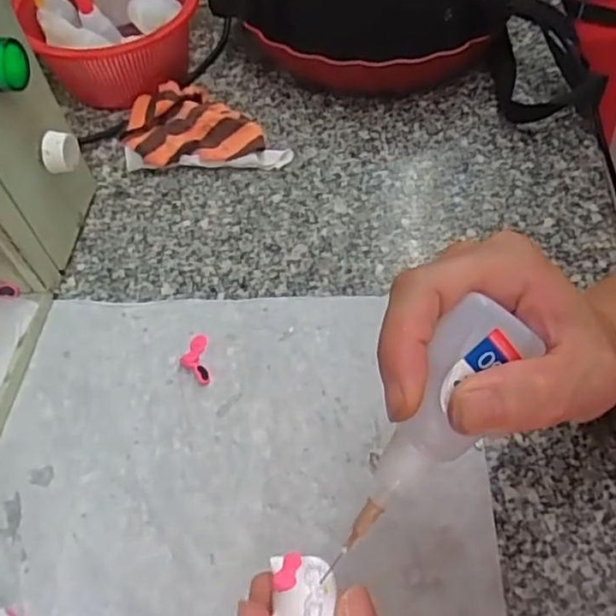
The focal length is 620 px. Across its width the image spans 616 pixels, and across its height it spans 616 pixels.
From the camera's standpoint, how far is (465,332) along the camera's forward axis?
19.2 cm

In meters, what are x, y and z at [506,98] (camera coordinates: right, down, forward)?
(0.169, -0.178, 0.520)

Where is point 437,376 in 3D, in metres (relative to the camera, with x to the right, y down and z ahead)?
(0.040, 0.021, 0.191)

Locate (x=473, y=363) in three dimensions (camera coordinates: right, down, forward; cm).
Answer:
(5.1, 1.7, 19.1)

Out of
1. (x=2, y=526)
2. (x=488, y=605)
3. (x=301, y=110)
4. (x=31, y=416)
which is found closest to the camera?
(x=488, y=605)

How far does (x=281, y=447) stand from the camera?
366mm

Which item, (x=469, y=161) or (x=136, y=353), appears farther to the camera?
(x=469, y=161)

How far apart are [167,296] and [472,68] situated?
0.34 m

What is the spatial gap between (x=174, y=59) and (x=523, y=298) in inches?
16.77

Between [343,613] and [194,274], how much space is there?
28.5cm

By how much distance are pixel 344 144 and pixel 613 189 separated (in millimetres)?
211

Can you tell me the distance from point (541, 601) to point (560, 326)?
0.18 metres

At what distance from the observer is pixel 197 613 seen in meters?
0.32

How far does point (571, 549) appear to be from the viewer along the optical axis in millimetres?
324

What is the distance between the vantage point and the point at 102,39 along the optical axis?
508mm

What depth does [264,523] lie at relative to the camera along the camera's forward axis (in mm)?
342

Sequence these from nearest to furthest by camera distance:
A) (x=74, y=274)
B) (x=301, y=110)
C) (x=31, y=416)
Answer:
(x=31, y=416), (x=74, y=274), (x=301, y=110)

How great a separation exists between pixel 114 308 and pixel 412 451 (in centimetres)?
28.6

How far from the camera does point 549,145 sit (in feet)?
1.62

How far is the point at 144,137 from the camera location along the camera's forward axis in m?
0.49

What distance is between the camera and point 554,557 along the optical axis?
0.32m

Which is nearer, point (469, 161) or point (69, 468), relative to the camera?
point (69, 468)

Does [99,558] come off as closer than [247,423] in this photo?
Yes
